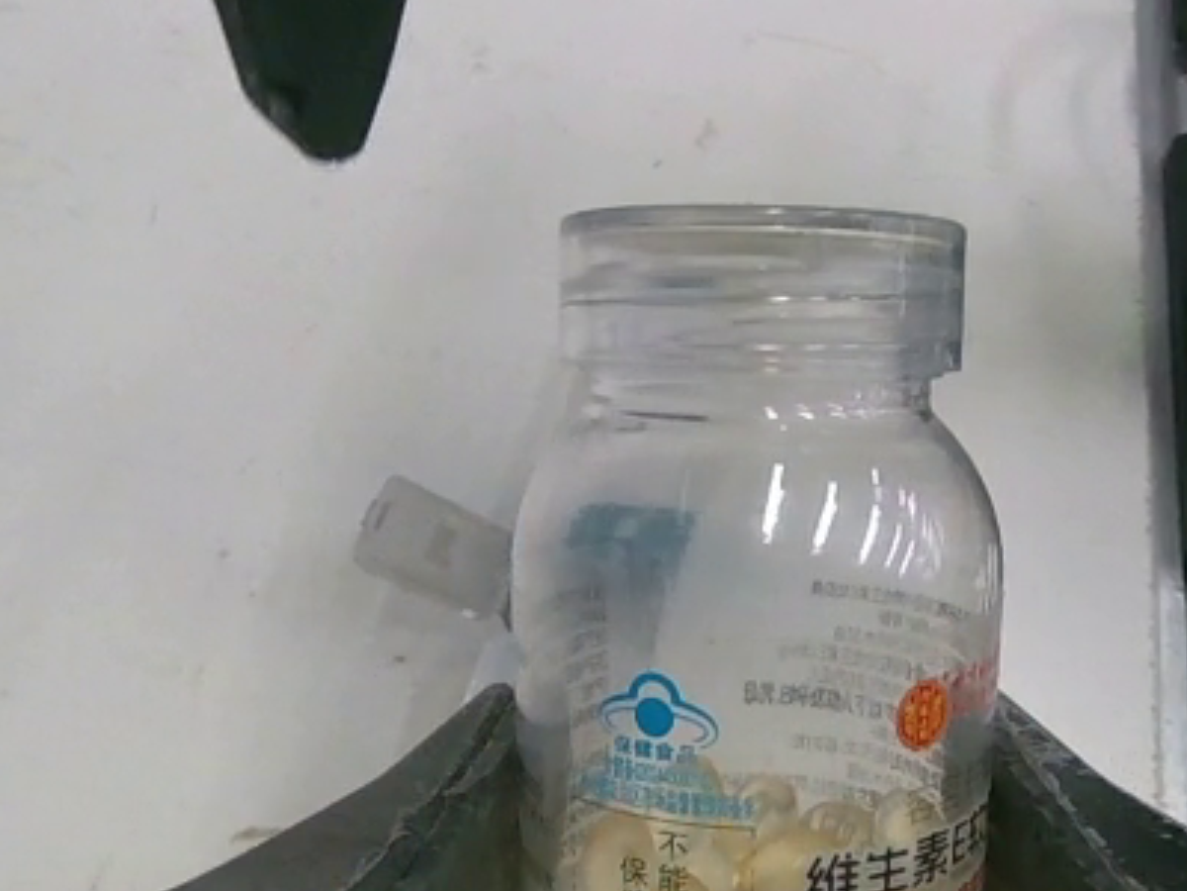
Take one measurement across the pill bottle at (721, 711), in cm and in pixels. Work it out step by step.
True size ~ 4.6 cm
Edges: (520, 711), (992, 711)
Apparent size = 992 - 520 = 472 px
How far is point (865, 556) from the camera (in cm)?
10.3
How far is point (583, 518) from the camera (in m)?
0.11
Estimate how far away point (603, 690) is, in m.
0.11
